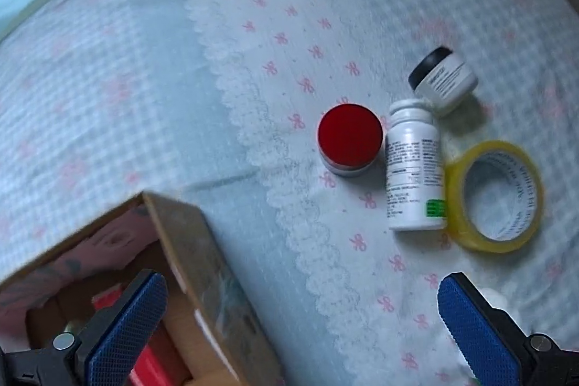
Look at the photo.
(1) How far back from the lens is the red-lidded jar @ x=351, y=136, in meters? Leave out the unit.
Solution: 0.223
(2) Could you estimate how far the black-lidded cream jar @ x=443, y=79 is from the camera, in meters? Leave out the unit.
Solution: 0.232
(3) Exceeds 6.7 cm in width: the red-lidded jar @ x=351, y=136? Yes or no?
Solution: No
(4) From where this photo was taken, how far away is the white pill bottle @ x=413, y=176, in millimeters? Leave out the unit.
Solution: 219
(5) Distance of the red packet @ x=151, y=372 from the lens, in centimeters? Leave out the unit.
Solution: 20.6
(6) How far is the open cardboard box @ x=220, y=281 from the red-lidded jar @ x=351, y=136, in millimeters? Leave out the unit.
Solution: 135
